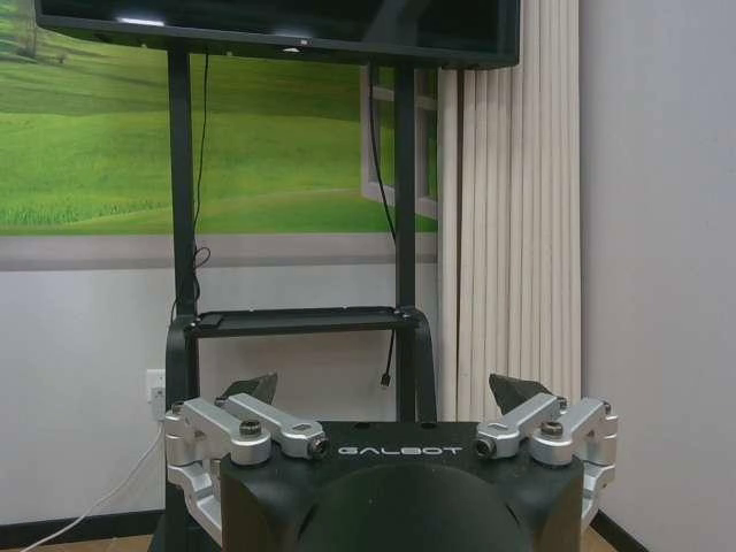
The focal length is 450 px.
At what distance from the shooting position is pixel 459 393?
1.109m

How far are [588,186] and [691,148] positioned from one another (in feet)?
0.912

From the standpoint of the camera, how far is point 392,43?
929mm

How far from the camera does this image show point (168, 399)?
850 mm

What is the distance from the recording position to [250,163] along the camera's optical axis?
112.4 cm

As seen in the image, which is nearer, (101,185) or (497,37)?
(497,37)

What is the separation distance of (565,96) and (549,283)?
1.523 feet

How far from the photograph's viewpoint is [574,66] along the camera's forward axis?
1099 millimetres

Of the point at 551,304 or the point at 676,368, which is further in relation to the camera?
the point at 551,304

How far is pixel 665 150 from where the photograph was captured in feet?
3.015

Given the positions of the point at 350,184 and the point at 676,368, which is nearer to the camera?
the point at 676,368

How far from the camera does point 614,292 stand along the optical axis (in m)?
1.066

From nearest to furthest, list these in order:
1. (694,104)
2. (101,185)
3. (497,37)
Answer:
(694,104) < (497,37) < (101,185)

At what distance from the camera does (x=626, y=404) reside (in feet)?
3.421

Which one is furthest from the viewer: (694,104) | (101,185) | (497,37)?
(101,185)

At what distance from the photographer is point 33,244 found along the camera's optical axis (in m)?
1.057

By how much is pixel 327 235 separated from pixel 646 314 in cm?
76.3

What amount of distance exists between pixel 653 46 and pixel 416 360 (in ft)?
2.726

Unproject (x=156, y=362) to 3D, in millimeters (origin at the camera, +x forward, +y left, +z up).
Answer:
(1123, 513, -209)

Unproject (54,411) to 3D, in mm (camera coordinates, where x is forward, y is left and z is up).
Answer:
(1092, 751, -322)

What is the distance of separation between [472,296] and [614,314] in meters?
0.339

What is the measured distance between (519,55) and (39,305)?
1.253 meters

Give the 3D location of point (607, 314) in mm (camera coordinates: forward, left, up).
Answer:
(1088, -598, -86)
